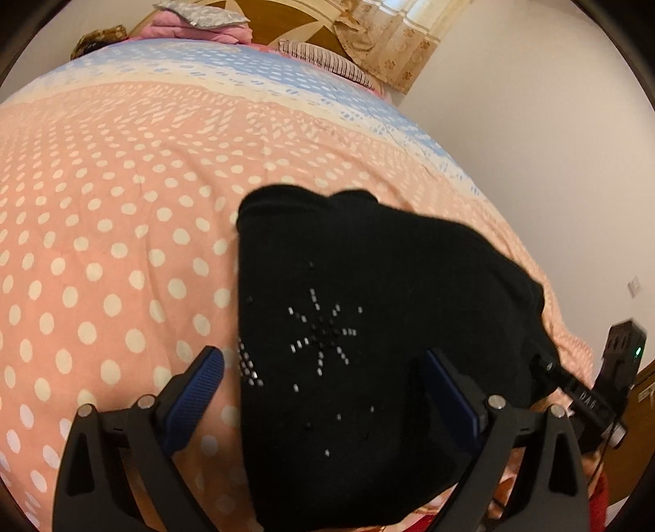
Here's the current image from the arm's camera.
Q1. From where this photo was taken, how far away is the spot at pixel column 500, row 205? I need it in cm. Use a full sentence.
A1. The spot at pixel column 500, row 205 sits 121.3 cm from the camera.

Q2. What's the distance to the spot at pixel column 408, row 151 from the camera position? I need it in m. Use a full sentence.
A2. The spot at pixel column 408, row 151 has a depth from the camera of 0.443 m.

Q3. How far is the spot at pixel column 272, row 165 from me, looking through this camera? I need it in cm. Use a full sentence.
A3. The spot at pixel column 272, row 165 has a depth from the camera of 17.8 cm.

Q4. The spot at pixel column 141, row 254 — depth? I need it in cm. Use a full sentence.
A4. From the viewpoint of this photo, the spot at pixel column 141, row 254 is 9.4 cm away.

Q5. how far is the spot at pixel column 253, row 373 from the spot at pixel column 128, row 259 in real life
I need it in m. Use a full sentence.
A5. The Euclidean distance from the spot at pixel column 128, row 259 to the spot at pixel column 253, row 373 measures 0.077 m.

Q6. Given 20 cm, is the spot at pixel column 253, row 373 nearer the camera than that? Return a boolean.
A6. True

